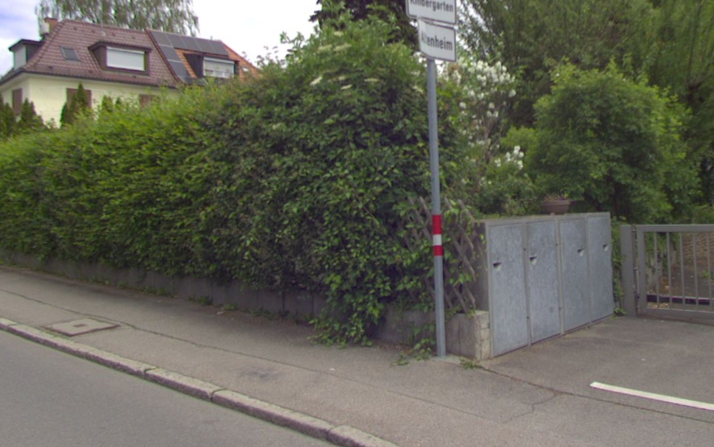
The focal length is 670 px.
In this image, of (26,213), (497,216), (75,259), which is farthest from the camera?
(26,213)

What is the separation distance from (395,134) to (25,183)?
9.09 metres

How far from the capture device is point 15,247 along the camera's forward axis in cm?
1404

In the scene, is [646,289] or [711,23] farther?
[711,23]

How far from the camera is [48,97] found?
3533 centimetres

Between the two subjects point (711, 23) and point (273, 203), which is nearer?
point (273, 203)

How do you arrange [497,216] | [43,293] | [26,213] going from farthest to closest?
[26,213], [43,293], [497,216]

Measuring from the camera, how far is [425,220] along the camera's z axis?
6.30 meters

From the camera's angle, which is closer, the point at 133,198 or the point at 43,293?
the point at 133,198

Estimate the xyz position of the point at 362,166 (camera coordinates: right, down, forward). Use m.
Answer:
(0.07, -0.54, 6.56)

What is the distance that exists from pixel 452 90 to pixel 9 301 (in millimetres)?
7496

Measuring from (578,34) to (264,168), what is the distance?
9.53 meters

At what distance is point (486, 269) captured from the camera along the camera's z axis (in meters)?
5.98

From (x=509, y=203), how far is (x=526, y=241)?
7.08ft

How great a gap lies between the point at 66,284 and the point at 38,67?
91.9 feet

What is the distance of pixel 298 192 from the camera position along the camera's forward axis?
7.01 m

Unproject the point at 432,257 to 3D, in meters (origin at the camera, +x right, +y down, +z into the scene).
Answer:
(0.70, 0.30, 6.14)

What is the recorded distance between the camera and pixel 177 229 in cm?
904

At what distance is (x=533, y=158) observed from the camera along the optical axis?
9636mm

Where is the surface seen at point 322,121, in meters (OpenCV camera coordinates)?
(-0.35, -1.03, 6.95)

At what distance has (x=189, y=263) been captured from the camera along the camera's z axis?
9.15 meters

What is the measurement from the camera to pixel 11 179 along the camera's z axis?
13.8 meters

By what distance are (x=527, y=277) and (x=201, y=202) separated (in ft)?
13.7
